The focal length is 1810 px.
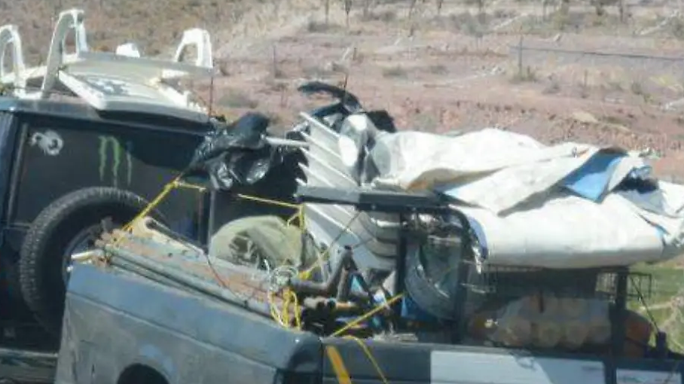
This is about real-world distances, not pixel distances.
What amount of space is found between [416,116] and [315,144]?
37.3 meters

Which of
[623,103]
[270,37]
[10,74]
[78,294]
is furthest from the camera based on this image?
[270,37]

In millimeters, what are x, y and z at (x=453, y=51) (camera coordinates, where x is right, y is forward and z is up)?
(3553, 58242, 4490)

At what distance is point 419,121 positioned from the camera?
44.9 m

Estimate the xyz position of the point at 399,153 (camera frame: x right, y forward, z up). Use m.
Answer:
(0.25, 7.93, 0.17)

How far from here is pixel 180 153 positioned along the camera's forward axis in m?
11.2

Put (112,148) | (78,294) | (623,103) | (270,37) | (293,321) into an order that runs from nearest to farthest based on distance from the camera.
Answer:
1. (293,321)
2. (78,294)
3. (112,148)
4. (623,103)
5. (270,37)

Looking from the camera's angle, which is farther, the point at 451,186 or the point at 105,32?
the point at 105,32

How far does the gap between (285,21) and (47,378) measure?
58.8 m

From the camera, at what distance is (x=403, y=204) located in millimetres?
7556

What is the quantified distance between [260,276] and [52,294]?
2.49m

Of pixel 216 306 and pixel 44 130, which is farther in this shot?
pixel 44 130

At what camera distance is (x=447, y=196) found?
7631mm

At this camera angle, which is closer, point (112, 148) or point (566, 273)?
point (566, 273)

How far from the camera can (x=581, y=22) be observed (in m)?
63.4

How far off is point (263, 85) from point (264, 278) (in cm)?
4319

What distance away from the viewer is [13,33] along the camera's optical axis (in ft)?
44.6

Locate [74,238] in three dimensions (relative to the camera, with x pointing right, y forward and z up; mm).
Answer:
(-1500, 10116, -259)

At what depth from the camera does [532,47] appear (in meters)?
57.8

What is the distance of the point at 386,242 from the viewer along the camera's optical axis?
7838 mm

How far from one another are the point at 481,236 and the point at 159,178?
4.11 metres

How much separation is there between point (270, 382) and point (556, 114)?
1547 inches

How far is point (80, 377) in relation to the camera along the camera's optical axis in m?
9.11
